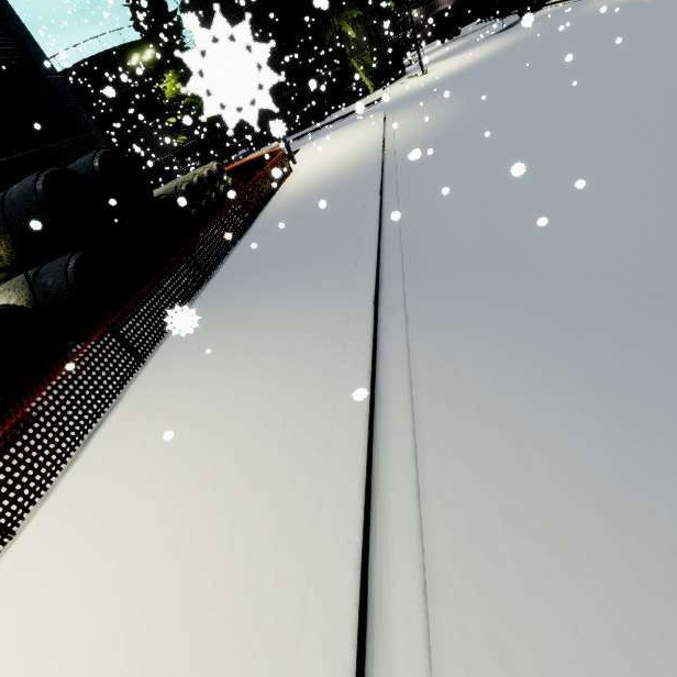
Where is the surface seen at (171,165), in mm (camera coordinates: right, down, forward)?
(-17961, -18659, 38222)

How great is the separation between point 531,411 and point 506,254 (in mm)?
2860

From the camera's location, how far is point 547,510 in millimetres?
2496

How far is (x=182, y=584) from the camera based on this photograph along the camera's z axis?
9.41 ft

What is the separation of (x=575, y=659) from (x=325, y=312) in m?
4.28

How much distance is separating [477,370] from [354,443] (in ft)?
5.04

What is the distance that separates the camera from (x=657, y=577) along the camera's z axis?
2.03m

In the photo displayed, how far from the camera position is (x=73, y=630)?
2.93 meters

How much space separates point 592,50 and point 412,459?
681 inches

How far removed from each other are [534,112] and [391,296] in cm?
856

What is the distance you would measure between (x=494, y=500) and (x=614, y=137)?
7569 mm

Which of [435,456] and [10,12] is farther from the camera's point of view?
[10,12]

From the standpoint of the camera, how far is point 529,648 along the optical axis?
2015 millimetres

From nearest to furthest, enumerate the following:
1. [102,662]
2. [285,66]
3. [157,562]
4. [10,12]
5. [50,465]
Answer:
[102,662], [157,562], [50,465], [10,12], [285,66]

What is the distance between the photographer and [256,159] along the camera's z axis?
17.3 metres

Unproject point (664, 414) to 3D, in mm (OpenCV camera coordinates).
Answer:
(2498, 587, 2681)

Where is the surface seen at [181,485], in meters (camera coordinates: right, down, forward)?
(-1.66, 1.56, 3.72)

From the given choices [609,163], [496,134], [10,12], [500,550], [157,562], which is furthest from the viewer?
[10,12]

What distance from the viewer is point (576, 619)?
6.66 ft

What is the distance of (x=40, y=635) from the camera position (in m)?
3.01

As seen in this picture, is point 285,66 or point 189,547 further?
point 285,66

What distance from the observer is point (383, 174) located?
10679 mm

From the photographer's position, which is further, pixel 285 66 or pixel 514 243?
pixel 285 66
